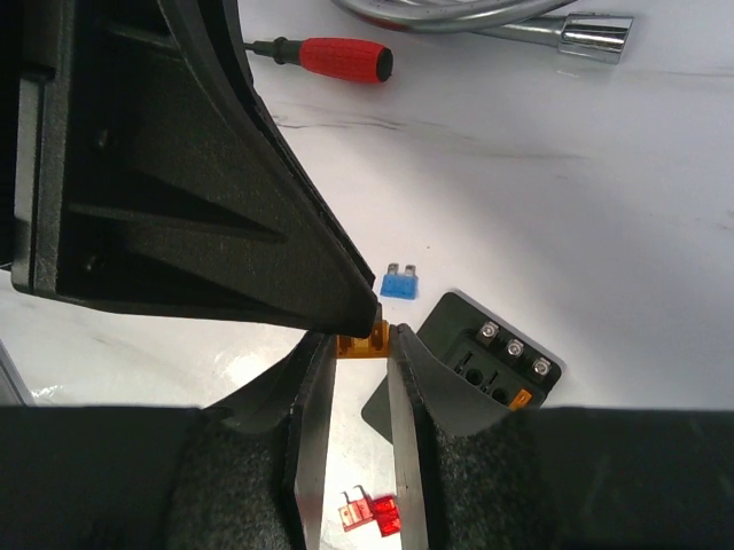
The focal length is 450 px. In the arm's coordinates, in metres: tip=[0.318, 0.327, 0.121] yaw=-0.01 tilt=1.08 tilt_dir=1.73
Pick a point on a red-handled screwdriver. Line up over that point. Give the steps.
Red-handled screwdriver: pixel (350, 60)
Spot straight below the gripper: (353, 332)
Offset right in the picture ≈ -0.031 m
Offset up in the picture ≈ 0.160 m
Picture right, in the arm's axes = (cos(yaw), sin(yaw)) = (cos(-0.01), sin(-0.01)) = (1.000, -0.010)
Picture up, in the arm's axes = (-sin(yaw), cos(yaw)) = (0.010, 1.000)
Move = offset right × picture right + offset up × picture up = -0.031 × (1.000, -0.010) + 0.160 × (0.010, 1.000) = (-0.029, 0.160) m
Goal = tip + move = (0.318, 0.327) + (-0.029, 0.160) = (0.289, 0.487) m
Length of the move = √((-0.029)² + 0.160²) = 0.163 m
Lined up before the move (within 0.02 m)? 0.163 ≥ 0.02, so no
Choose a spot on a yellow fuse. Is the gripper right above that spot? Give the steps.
Yellow fuse: pixel (373, 346)
Spot straight below the gripper: (353, 332)
Offset right in the picture ≈ 0.006 m
Offset up in the picture ≈ -0.005 m
Picture right, in the arm's axes = (cos(yaw), sin(yaw)) = (cos(-0.01), sin(-0.01)) = (1.000, -0.010)
Picture up, in the arm's axes = (-sin(yaw), cos(yaw)) = (0.010, 1.000)
Move = offset right × picture right + offset up × picture up = 0.006 × (1.000, -0.010) + (-0.005) × (0.010, 1.000) = (0.006, -0.005) m
Goal = tip + move = (0.318, 0.327) + (0.006, -0.005) = (0.324, 0.322) m
Length of the move = √(0.006² + (-0.005)²) = 0.008 m
Lined up (within 0.02 m)? 0.008 < 0.02, so yes
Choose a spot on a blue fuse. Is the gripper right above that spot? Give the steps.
Blue fuse: pixel (398, 285)
Spot straight below the gripper: (353, 332)
Offset right in the picture ≈ -0.009 m (measured parallel to the ground, though from here the point appears right of the landing spot)
Offset up in the picture ≈ 0.031 m
Picture right, in the arm's axes = (cos(yaw), sin(yaw)) = (cos(-0.01), sin(-0.01)) = (1.000, -0.010)
Picture up, in the arm's axes = (-sin(yaw), cos(yaw)) = (0.010, 1.000)
Move = offset right × picture right + offset up × picture up = -0.009 × (1.000, -0.010) + 0.031 × (0.010, 1.000) = (-0.009, 0.031) m
Goal = tip + move = (0.318, 0.327) + (-0.009, 0.031) = (0.309, 0.358) m
Length of the move = √((-0.009)² + 0.031²) = 0.032 m
Lined up (within 0.02 m)? 0.032 ≥ 0.02, so no
